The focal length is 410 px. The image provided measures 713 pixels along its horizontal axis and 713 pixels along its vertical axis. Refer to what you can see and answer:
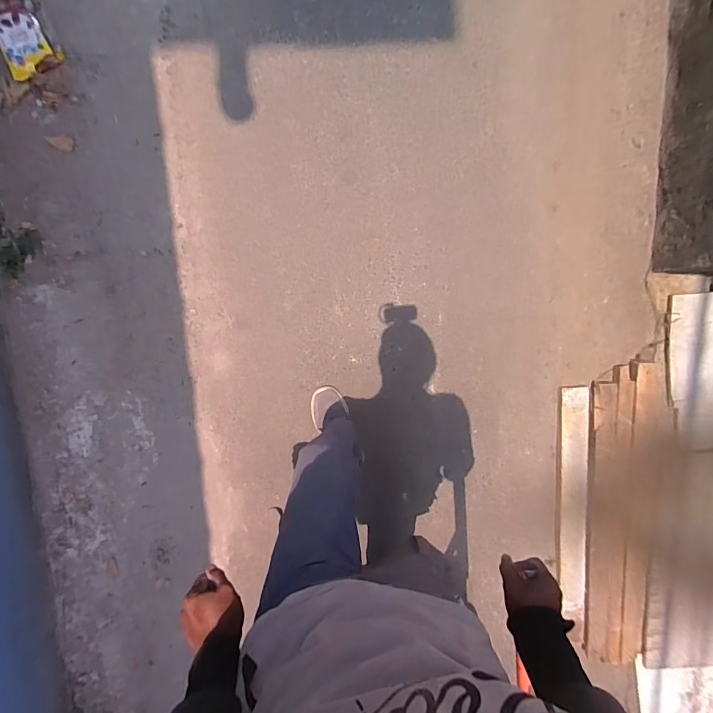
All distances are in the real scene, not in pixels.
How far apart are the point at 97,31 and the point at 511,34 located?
1.14m

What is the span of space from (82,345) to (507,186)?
4.428 ft

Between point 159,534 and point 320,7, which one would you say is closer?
point 320,7

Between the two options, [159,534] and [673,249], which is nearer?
[673,249]

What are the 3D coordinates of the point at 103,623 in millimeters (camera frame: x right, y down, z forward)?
(-808, 855, 1305)

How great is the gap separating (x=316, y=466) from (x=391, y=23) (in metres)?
1.23

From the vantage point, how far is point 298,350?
125.2cm

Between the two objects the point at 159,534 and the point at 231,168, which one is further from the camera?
the point at 159,534

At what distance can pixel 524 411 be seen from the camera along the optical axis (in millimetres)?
1312

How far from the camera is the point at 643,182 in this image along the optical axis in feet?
4.07

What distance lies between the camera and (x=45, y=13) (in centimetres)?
108.3

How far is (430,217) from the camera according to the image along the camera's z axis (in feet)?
4.01

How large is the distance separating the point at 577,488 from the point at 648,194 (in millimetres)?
941

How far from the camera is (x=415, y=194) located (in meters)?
1.21

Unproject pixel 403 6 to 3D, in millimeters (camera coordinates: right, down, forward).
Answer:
(132, -989, 1154)

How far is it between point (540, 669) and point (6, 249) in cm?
154.9

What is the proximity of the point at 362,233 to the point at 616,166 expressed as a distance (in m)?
0.80

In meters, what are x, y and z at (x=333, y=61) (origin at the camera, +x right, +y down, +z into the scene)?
(-0.066, -0.839, 1.160)

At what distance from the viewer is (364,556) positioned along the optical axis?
130.5 cm

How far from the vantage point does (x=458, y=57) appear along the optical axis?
3.819 ft

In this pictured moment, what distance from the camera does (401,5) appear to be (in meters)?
1.15
